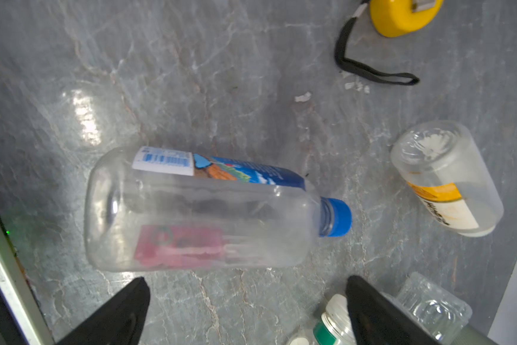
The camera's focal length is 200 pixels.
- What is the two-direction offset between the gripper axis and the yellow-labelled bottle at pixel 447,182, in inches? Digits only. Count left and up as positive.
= (-7.4, 0.0)
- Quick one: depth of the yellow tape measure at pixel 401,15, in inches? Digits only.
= 6.2
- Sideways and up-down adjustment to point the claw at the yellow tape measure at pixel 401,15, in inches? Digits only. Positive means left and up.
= (-5.0, 4.8)
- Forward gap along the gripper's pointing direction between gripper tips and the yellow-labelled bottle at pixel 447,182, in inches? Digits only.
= 3.8
